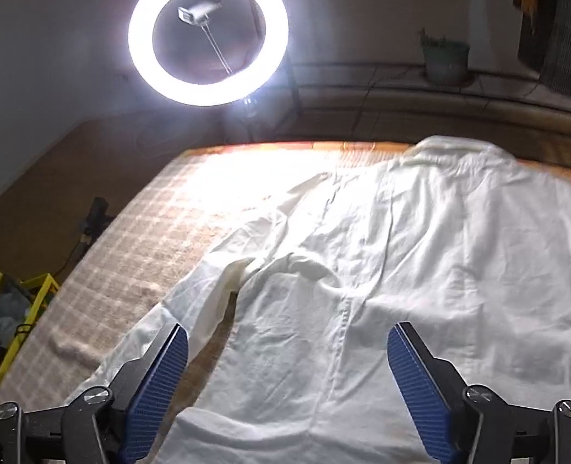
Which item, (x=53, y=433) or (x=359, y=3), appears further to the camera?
(x=359, y=3)

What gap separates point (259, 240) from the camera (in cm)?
38.1

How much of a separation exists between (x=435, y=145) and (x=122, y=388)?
18.15 inches

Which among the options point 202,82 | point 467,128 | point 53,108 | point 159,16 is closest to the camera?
point 159,16

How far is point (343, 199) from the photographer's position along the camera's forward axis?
0.404 meters

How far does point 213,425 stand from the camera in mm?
229

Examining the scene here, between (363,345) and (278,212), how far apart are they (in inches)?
8.48

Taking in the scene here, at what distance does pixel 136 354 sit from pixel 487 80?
113.8 cm

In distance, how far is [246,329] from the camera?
0.958ft

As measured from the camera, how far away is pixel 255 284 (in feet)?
1.038

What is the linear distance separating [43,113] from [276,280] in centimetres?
238.4

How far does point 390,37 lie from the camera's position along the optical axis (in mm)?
1120

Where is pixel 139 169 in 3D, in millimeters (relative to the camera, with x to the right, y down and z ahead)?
(-646, -276, 1385)

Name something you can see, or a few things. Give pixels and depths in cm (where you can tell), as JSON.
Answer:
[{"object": "white long-sleeved shirt", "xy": [433, 313], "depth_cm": 25.3}, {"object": "checked beige table cover", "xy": [185, 214], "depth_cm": 48.5}, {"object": "ring light", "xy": [210, 32]}]

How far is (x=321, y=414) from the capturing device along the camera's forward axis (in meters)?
0.221

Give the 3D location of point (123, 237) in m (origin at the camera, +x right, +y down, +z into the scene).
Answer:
(-0.253, 0.008, 0.487)

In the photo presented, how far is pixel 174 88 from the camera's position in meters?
0.493

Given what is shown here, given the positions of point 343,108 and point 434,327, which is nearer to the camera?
point 434,327
